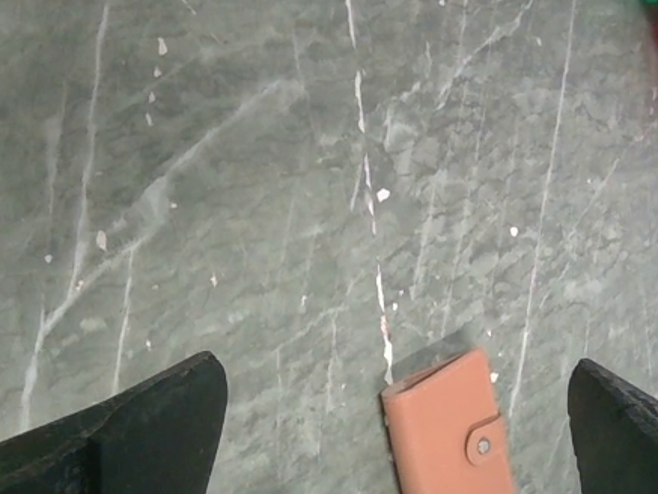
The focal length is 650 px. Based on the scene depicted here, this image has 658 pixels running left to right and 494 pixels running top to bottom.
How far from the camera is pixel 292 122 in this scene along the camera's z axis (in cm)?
31.6

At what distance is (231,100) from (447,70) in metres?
0.143

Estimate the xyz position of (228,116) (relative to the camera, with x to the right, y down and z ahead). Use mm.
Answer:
(-43, -56, 297)

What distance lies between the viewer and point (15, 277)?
0.813 ft

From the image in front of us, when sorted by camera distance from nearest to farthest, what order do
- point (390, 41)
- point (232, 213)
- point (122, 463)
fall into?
1. point (122, 463)
2. point (232, 213)
3. point (390, 41)

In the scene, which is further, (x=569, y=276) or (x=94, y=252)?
(x=569, y=276)

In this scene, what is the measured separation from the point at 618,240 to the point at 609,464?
424mm

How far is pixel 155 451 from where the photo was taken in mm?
113

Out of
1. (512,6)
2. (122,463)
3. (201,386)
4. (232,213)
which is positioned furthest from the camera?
(512,6)

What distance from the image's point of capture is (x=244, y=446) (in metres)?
0.298

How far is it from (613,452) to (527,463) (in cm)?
34.2

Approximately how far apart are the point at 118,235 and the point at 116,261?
0.010m

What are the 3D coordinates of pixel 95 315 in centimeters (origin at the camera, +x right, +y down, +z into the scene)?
(-8.8, 2.7, 26.3)

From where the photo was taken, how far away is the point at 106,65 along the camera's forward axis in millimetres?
268

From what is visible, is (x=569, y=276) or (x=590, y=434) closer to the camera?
(x=590, y=434)

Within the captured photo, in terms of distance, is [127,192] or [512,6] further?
[512,6]

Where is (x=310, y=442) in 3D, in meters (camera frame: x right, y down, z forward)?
(-0.008, 0.096, 0.318)

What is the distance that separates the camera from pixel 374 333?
1.127ft

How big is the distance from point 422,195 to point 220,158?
0.401 ft

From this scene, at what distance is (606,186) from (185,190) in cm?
33.5

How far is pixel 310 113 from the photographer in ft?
1.058

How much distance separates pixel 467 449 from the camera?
35.3 cm

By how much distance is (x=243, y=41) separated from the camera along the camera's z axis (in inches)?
11.93
